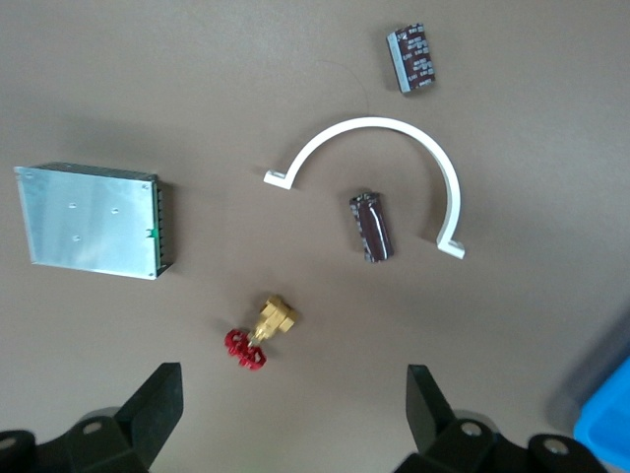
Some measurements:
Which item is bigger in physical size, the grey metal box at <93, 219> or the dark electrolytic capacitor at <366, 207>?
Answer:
The grey metal box.
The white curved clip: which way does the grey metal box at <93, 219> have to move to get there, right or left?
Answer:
Right.
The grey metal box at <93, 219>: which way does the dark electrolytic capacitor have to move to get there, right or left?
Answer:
Left.
